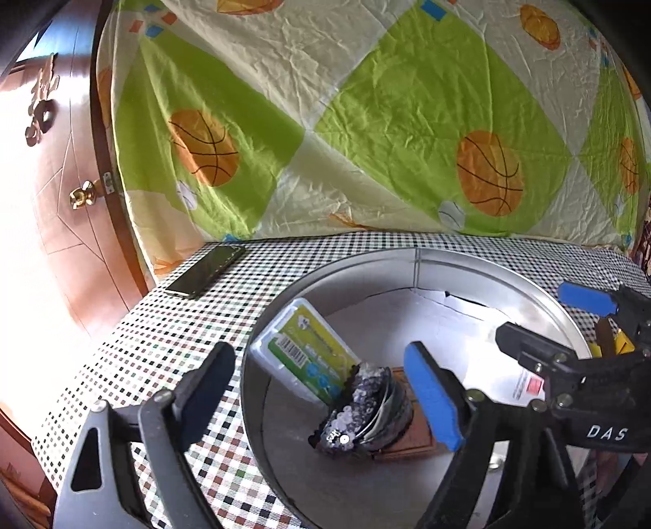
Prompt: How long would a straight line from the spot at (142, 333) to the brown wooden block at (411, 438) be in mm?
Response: 327

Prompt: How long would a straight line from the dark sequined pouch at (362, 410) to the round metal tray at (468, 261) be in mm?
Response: 190

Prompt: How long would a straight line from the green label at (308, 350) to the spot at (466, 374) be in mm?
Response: 141

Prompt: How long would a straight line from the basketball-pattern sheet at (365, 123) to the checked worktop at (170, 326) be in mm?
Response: 406

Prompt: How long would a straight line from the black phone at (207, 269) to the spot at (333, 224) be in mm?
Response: 238

